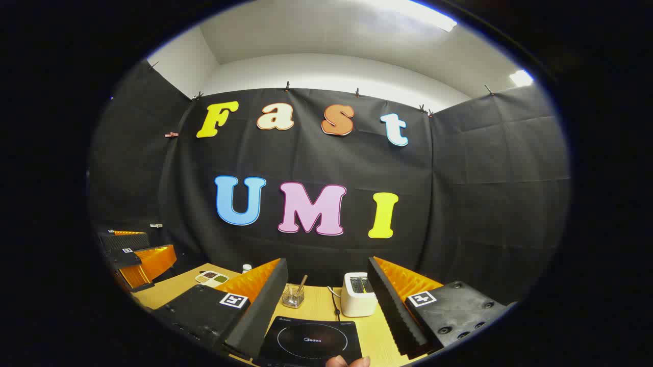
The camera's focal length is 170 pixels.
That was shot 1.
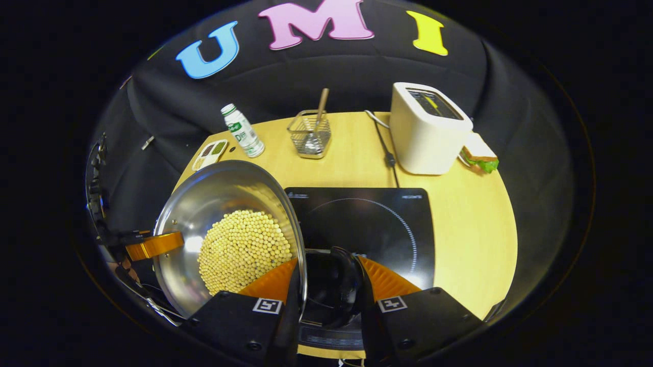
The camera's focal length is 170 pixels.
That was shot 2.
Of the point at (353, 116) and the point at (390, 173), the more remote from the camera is the point at (353, 116).
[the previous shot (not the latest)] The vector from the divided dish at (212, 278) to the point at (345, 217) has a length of 858 mm.
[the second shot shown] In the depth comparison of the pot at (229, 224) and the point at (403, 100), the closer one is the pot at (229, 224).
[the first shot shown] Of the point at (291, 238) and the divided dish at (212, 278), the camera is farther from the point at (291, 238).
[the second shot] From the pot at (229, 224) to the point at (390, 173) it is 308 mm.
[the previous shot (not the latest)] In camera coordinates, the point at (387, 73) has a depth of 1409 mm.
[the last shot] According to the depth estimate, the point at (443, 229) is 232 mm from the camera.
